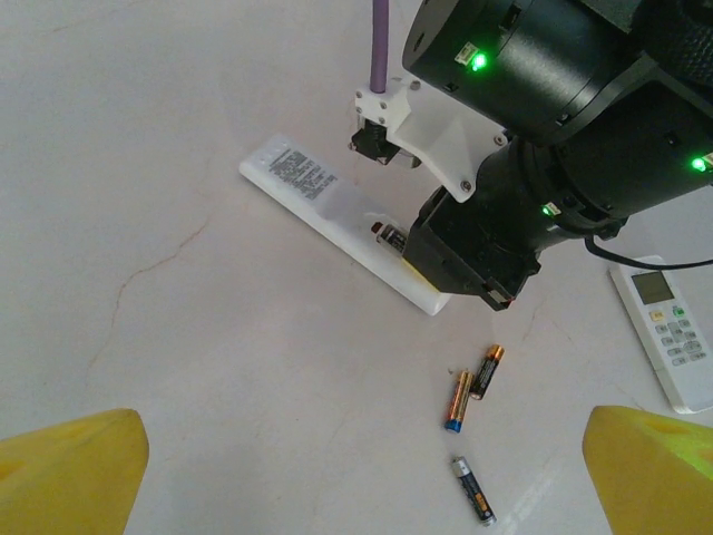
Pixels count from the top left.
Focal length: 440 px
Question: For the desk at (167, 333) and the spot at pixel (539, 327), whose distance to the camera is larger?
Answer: the spot at pixel (539, 327)

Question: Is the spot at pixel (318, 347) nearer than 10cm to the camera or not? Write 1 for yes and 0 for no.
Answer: 0

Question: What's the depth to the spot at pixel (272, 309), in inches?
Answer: 11.7in

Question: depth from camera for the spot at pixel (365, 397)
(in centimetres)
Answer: 28.9cm

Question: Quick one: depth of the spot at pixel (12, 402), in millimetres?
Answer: 239mm

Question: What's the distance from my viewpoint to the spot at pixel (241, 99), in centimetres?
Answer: 35.9cm

